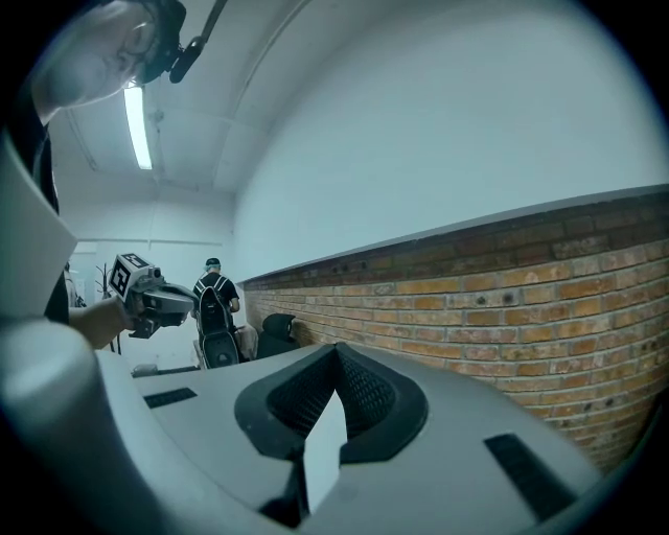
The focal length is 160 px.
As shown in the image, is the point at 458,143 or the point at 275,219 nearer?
the point at 458,143

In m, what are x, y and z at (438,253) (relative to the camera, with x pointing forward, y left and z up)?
(0.498, -0.364, 0.050)

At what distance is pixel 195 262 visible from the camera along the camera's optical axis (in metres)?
2.146

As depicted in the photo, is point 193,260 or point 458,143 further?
point 193,260

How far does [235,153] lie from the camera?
5.557ft

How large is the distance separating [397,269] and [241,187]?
2.764 metres

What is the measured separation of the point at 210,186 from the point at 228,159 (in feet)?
3.219

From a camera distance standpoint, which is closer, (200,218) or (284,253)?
(284,253)

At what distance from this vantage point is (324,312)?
37.05 inches

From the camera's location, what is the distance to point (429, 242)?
1.711 feet

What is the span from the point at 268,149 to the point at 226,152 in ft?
2.741

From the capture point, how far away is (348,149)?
1.985ft

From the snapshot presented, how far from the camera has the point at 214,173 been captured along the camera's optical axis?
6.638 feet

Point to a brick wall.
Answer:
[502, 293]

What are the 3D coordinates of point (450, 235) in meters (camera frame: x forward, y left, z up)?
(0.467, -0.393, 0.109)

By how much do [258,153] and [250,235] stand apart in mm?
1147

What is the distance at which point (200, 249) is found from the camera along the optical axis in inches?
87.32

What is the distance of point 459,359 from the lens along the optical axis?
16.61 inches
